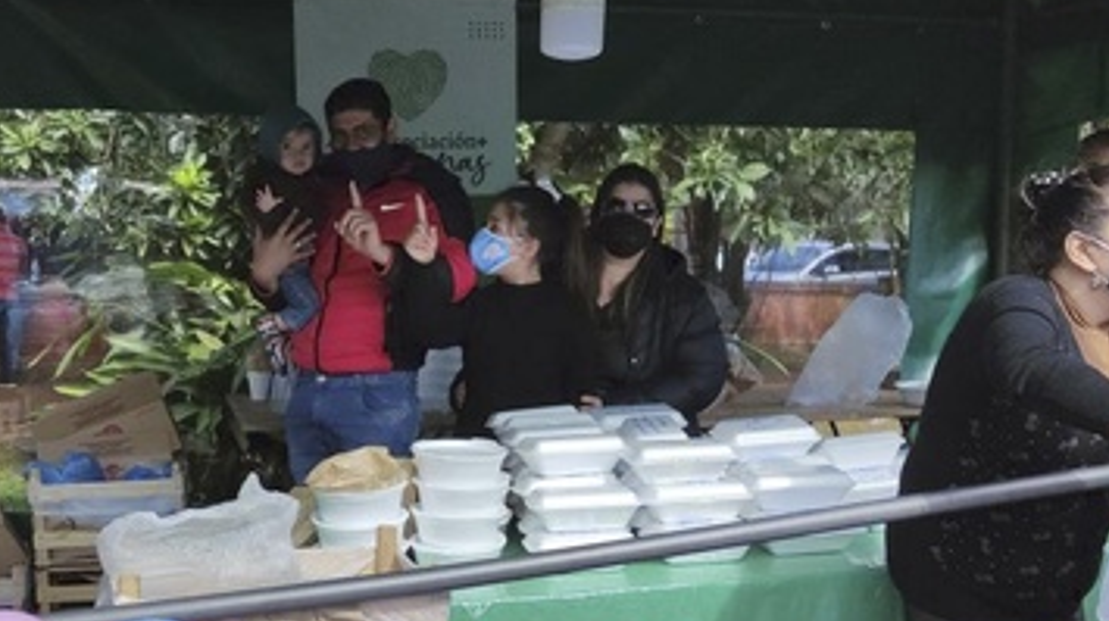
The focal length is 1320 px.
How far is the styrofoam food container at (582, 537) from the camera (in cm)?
292.2
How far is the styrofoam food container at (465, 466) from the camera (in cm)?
290.0
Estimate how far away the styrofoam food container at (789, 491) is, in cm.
297.9
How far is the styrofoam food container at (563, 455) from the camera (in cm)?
296.5
